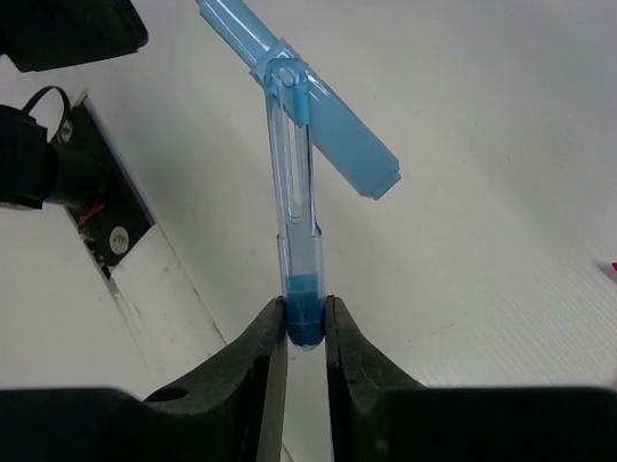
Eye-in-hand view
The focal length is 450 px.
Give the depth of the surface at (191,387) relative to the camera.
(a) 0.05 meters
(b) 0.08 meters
(b)
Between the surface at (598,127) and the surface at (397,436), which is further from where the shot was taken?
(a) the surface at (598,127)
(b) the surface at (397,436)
(a)
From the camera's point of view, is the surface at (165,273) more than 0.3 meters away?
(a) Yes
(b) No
(a)
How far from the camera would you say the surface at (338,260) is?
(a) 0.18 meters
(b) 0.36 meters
(b)
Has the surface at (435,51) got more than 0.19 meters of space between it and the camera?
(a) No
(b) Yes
(b)
